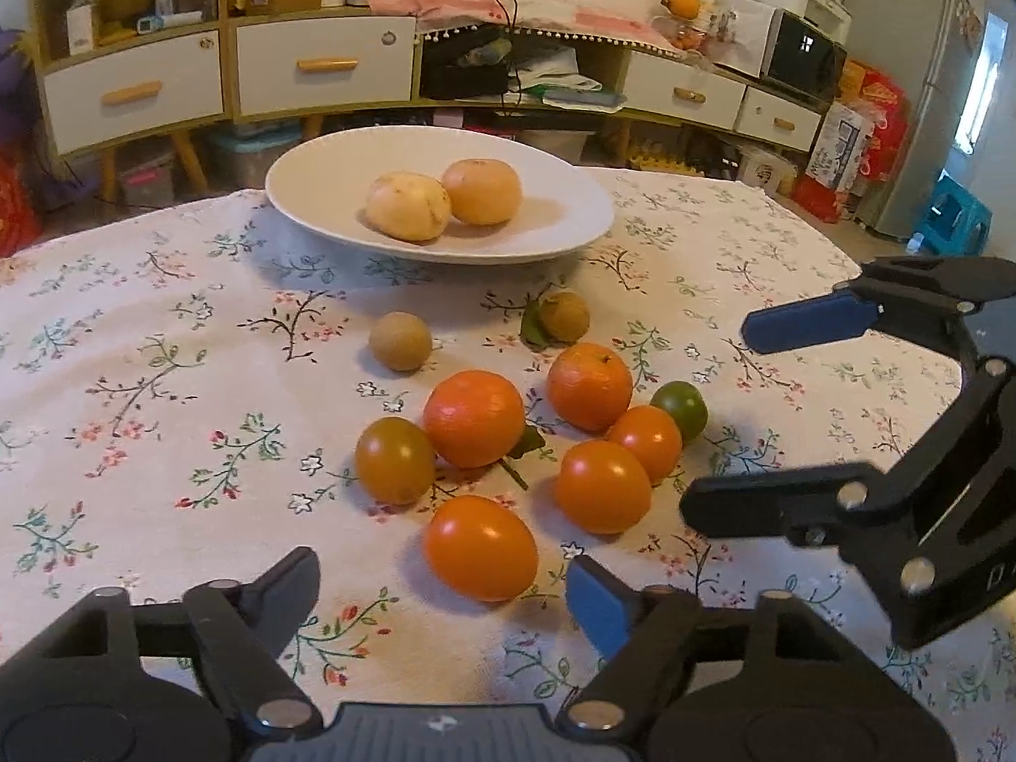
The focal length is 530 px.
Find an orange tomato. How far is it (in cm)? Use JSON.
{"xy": [479, 547], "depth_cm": 15.4}
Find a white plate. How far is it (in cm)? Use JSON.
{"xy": [321, 181], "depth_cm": 30.6}
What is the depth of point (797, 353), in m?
0.279
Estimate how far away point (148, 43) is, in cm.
66.2
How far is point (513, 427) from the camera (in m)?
0.194
